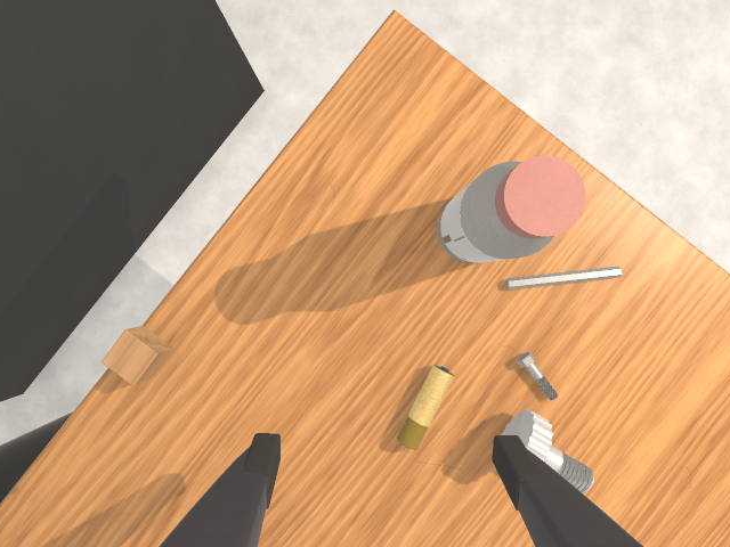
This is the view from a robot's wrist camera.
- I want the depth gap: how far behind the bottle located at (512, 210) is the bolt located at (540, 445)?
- Roughly 8.8 cm.
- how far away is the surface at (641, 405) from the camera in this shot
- The camera is 30.6 cm from the surface at (641, 405).
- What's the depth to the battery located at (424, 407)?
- 29.2 cm or so.
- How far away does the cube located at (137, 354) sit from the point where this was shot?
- Estimated at 28.2 cm.
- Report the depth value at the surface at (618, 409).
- About 30.6 cm from the camera.
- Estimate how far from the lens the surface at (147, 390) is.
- Looks like 30.6 cm.
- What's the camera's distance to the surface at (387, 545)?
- Maybe 30.6 cm.
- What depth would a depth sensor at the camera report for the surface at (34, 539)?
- It's roughly 30.6 cm from the lens.
